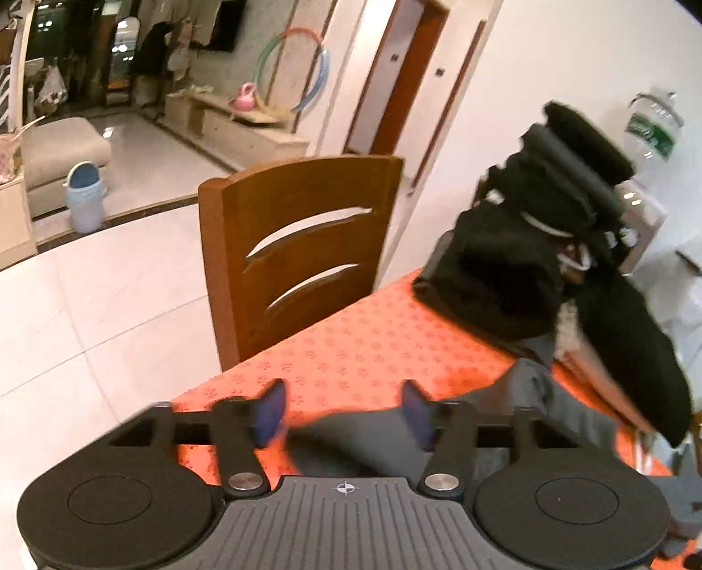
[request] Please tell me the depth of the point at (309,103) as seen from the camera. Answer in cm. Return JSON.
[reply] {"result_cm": 249.7}
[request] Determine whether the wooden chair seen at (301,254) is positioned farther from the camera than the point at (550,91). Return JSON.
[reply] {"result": false}
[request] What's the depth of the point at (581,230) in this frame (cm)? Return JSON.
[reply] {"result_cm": 46.2}
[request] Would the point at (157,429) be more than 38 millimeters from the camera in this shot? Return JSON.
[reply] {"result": true}
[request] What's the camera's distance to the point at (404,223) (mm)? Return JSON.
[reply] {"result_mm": 1471}
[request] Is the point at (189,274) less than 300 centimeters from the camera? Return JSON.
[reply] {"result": true}
